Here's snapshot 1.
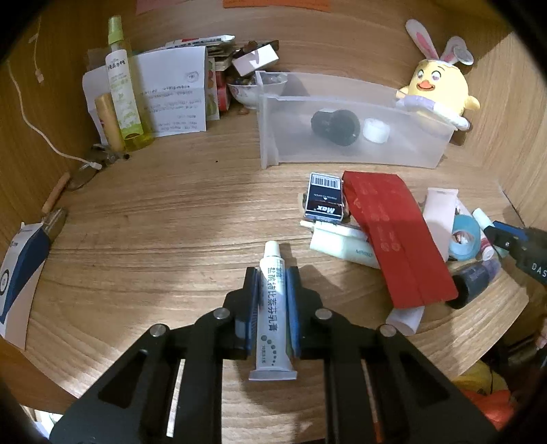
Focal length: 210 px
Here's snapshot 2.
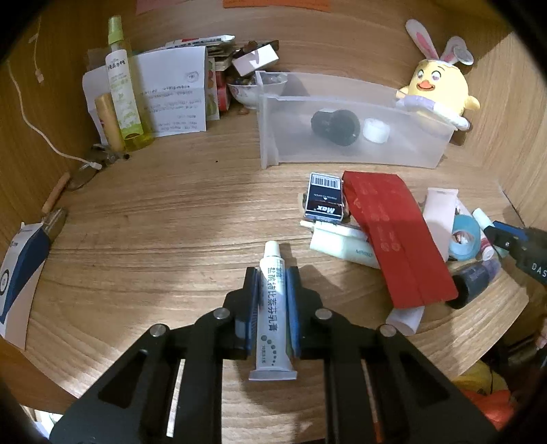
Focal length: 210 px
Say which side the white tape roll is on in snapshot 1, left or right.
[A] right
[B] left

[A] right

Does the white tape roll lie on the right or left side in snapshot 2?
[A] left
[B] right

[B] right

